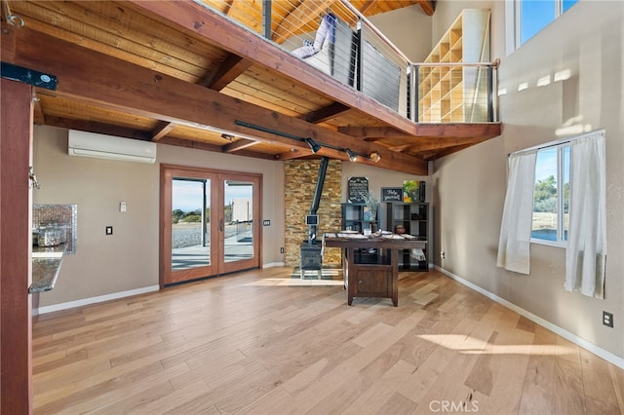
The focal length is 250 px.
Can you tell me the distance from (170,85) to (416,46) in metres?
6.19

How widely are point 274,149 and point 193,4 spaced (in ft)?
11.0

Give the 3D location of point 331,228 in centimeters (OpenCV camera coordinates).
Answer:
(43, 47, 565)

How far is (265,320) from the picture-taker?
2.97 meters

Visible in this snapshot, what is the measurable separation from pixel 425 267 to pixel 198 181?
493cm

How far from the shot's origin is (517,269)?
3203 millimetres

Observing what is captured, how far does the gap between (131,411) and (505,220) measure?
14.2ft

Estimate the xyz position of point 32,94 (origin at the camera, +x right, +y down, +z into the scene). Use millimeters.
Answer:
(-1703, -687, 1521)

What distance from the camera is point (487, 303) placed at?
3.54m

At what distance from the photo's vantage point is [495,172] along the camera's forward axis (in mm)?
3680

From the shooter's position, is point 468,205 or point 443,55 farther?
point 443,55

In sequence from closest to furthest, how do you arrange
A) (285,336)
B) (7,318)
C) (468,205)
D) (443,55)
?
1. (7,318)
2. (285,336)
3. (468,205)
4. (443,55)

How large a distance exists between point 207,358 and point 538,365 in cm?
290

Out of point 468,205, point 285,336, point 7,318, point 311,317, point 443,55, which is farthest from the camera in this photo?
point 443,55

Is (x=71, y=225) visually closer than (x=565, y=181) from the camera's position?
No

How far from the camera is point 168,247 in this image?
4.21 meters

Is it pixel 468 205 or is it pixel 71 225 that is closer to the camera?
pixel 71 225

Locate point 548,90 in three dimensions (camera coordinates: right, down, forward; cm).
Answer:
(270, -134, 285)

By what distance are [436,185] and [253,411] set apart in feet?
17.5

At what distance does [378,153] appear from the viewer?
448cm

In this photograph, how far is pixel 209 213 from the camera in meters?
4.71

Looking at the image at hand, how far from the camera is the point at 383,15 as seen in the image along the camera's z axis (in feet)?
20.5

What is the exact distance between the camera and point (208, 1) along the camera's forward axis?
4.36 meters
